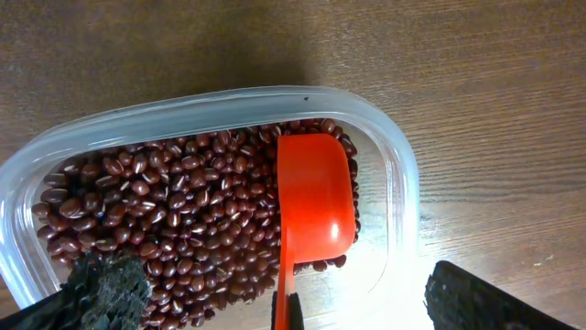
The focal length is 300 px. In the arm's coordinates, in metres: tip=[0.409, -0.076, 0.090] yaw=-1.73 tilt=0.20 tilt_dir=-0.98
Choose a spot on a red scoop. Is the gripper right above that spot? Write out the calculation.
Red scoop: pixel (316, 197)
Going straight down, the gripper lands at: (275, 204)
Offset right in the image ≈ 0.016 m
Offset up in the image ≈ 0.011 m
Image right, in the arm's axes = (cos(yaw), sin(yaw)) = (cos(-1.73), sin(-1.73)) = (-0.159, -0.987)
Image up, in the arm's axes = (-sin(yaw), cos(yaw)) = (0.987, -0.159)
Move = offset right × image right + offset up × image up = 0.016 × (-0.159, -0.987) + 0.011 × (0.987, -0.159) = (0.008, -0.018) m
Goal = tip + move = (0.409, -0.076) + (0.008, -0.018) = (0.417, -0.094) m
Distance to move = √(0.008² + (-0.018)²) = 0.01970 m
Lined up (within 0.02 m)? 0.01970 < 0.02, so yes
